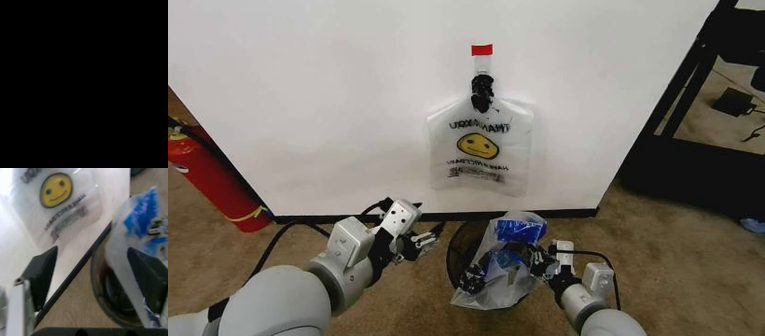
> Is the bag at pixel <140, 224> nearer to the camera than the point at <31, 191>, or the other way round? Answer in a sentence.
Comparing how far the point at <31, 191> and the bag at pixel <140, 224> are from the camera, the nearer is the bag at pixel <140, 224>.
> Is the distance from the camera to the point at <93, 204> greater than the distance to the point at <83, 273>? Write 1 for yes and 0 for no.
0
> Tell me the distance from the camera to the point at <1, 263>. Answer in a sentence.
The camera sees the point at <1, 263> at a depth of 40.0 centimetres.
> Depth estimate for the point at <76, 287>, please. Answer in a sentence.
The range from the camera to the point at <76, 287> is 68.5 centimetres.
> Estimate how far from the lens the point at <44, 322> is. Answer in a sentence.
The scene depth at the point at <44, 322> is 64.0 centimetres.
> Find the distance between the point at <82, 288> and the camera. Answer in a sentence.
The point at <82, 288> appears at a camera distance of 67.3 centimetres.
> How far off is the bag at pixel <140, 224> from the point at <76, 287>? Reply in plain English.
Straight-line distance, the point at <76, 287> to the bag at pixel <140, 224>: 49.3 centimetres.
